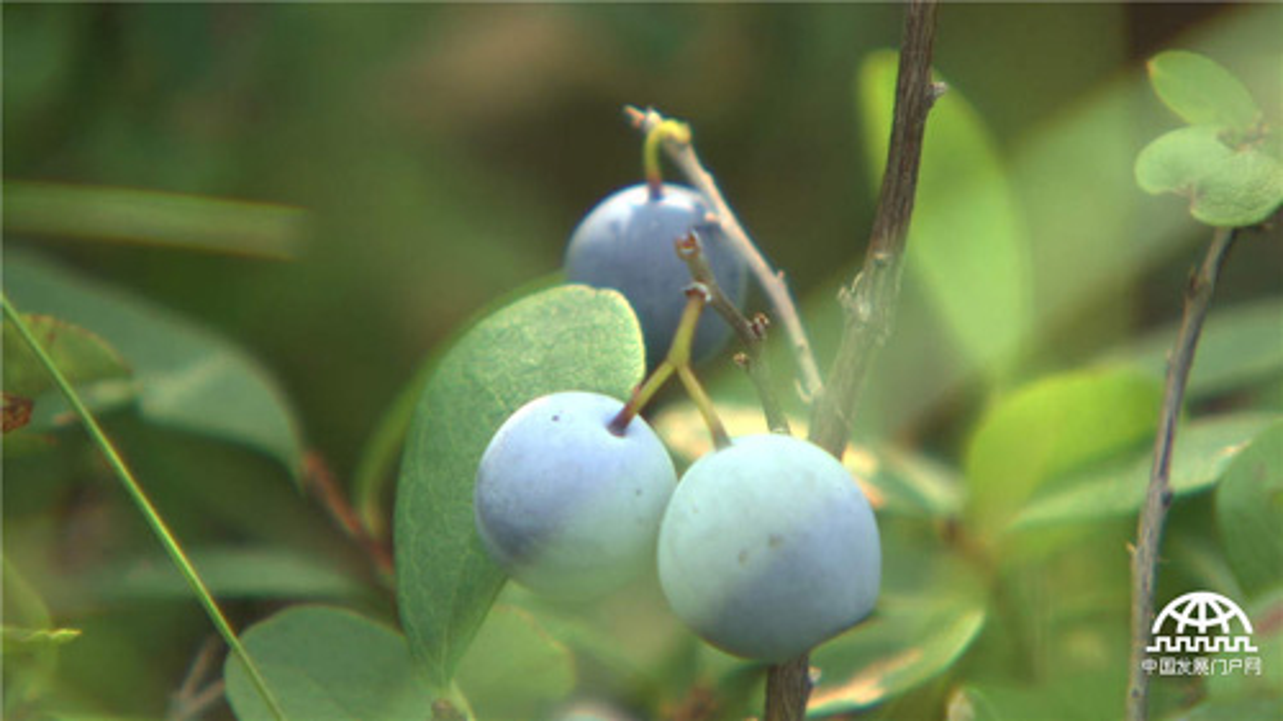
(1) How far from the camera would you say the green leaf at <463, 434> is?
Solution: 0.098 m
(2) Distance to the point at <971, 178> exceeds distance to the green stem at <673, 365> by how much?
Solution: 0.047 m
(3) please estimate depth for the blueberry cluster at <629, 499>
Solution: 0.087 m
(4) Find the depth of the blueberry at <768, 547>.
Solution: 0.083 m
(5) Is the separation between the thin twig at <742, 247> and the camera under 0.26 m?
Solution: yep
(6) Determine whether the point at <522, 540> is located at a distance greater than 0.2 m from the camera.
Solution: nope
(7) In this picture, how far from the camera is the point at <203, 414>?
Solution: 0.128 m
(8) What's the distance from my viewpoint to the point at <504, 378>?
Solution: 0.097 m
